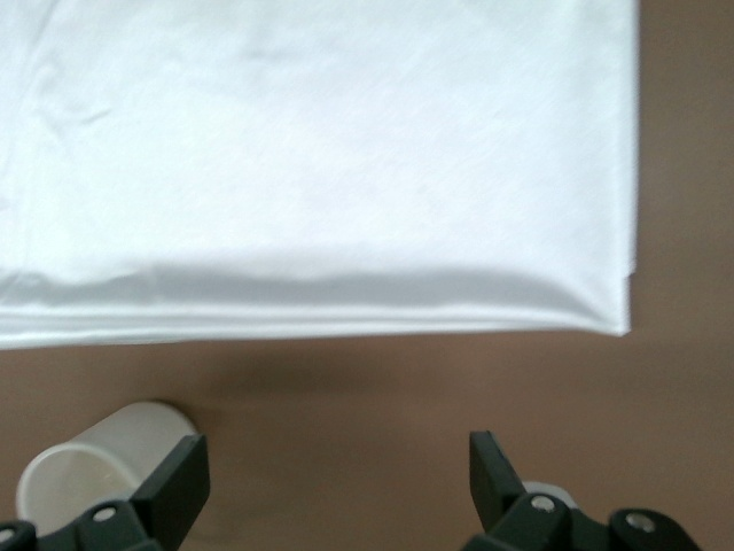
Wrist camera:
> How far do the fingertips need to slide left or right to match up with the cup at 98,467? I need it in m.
Estimate: 0.183m left.
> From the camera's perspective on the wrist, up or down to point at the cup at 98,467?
Shift down.
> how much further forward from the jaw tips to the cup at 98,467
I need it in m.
Roughly 0.144m.
